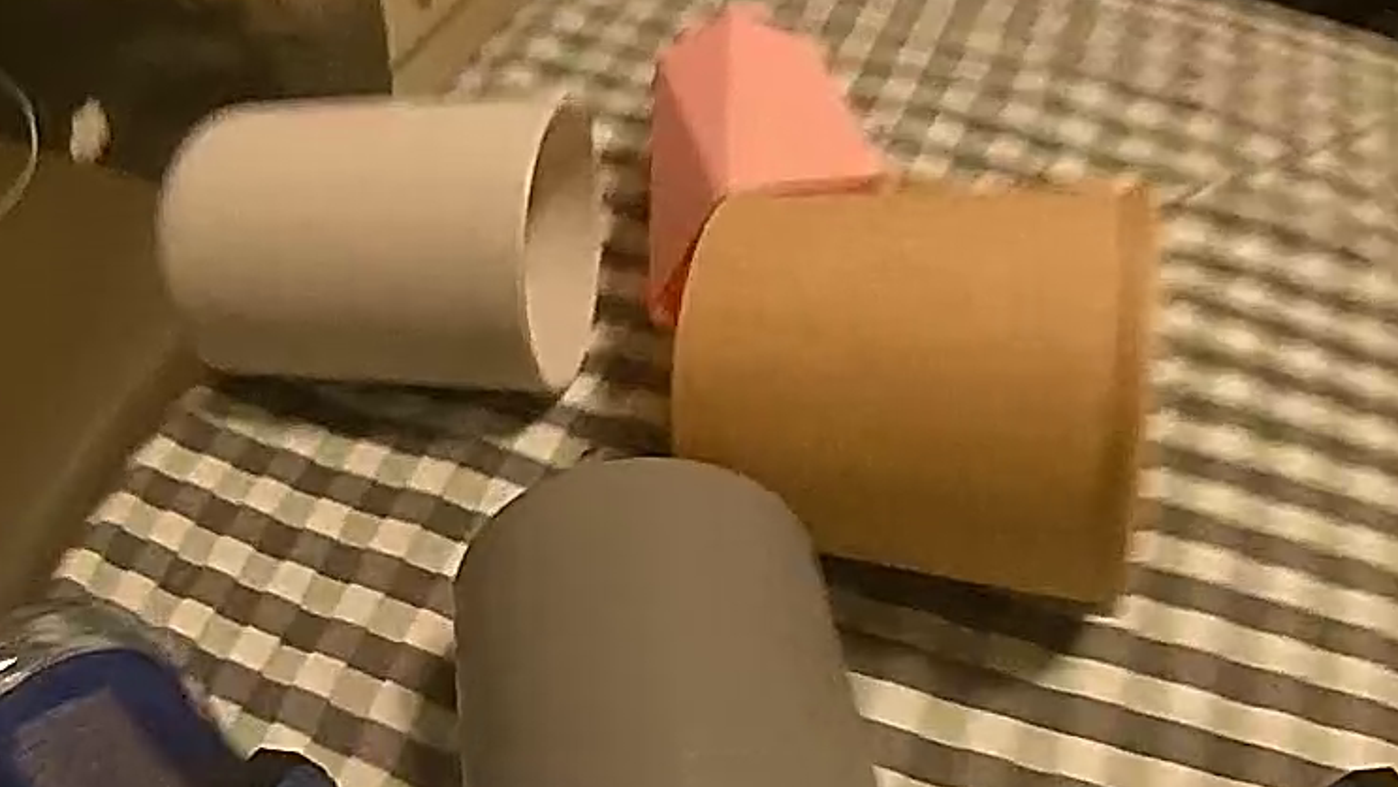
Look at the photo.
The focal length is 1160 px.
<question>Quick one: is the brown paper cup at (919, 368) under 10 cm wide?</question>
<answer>Yes.</answer>
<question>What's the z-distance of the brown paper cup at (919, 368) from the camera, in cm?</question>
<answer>20.2 cm.</answer>
